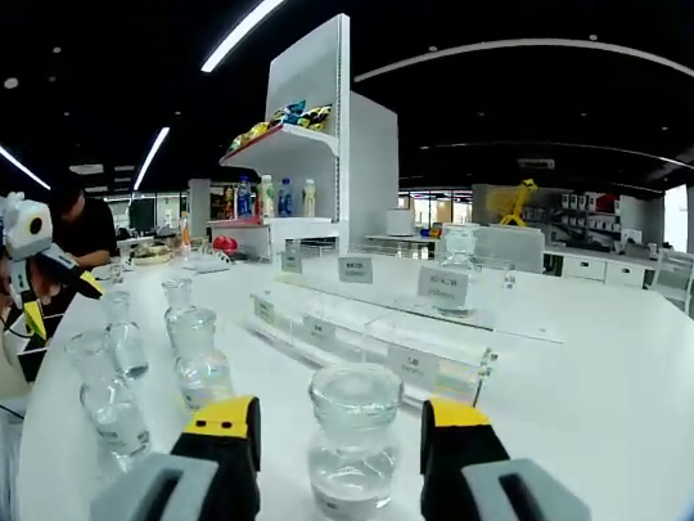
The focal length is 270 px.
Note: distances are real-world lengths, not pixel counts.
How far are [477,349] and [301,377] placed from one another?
6.82 inches

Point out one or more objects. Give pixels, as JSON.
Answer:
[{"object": "clear reagent rack", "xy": [409, 335]}]

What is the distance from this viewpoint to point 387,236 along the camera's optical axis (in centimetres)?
281.8

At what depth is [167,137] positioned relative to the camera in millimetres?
3893

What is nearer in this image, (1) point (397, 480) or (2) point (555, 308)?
(1) point (397, 480)

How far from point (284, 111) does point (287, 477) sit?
1188 millimetres

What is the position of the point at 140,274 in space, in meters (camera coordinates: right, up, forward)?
(-0.740, -0.042, 0.767)

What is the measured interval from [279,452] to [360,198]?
118.05 inches

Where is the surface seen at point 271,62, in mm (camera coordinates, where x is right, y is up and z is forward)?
(-517, 1405, 1482)

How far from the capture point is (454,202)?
495.8cm

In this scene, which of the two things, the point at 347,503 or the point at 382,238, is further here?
the point at 382,238

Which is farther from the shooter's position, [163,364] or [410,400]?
[163,364]

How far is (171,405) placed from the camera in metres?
0.181

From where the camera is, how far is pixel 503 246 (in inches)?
36.51

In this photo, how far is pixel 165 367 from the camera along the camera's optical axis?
0.242 meters

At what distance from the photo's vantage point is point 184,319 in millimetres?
166

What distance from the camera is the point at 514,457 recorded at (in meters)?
0.126

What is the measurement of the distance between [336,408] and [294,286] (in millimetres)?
300
